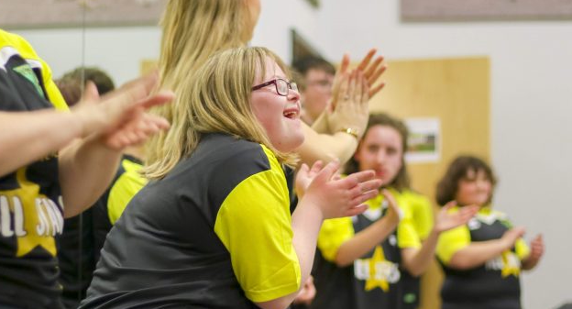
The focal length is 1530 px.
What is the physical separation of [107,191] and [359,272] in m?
1.60

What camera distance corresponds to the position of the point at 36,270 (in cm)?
198

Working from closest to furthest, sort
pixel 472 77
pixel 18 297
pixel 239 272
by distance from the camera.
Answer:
pixel 18 297
pixel 239 272
pixel 472 77

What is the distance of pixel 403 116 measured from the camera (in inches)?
329

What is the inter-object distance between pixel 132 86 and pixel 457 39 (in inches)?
297

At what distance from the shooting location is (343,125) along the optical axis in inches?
148

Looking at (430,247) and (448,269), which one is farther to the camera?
(448,269)

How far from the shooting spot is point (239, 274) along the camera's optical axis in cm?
254

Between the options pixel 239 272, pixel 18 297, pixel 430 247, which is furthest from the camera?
pixel 430 247

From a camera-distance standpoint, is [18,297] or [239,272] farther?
[239,272]

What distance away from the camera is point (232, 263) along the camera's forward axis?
2.54 meters

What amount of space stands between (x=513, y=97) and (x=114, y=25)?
503cm

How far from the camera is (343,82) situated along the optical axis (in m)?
3.84

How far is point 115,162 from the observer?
7.16ft

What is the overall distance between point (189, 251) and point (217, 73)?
0.46 meters

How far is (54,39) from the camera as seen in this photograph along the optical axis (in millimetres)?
3808

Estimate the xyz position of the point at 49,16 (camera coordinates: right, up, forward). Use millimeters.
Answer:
(-597, 347, 3842)

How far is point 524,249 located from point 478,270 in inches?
34.6

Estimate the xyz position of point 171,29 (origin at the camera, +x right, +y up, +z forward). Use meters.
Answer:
(-0.27, 0.29, 3.57)

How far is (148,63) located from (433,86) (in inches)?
148

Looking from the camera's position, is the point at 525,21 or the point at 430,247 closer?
the point at 430,247

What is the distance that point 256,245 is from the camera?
2.48 meters

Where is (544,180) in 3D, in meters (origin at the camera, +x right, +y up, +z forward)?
(1.55, -0.15, 9.13)
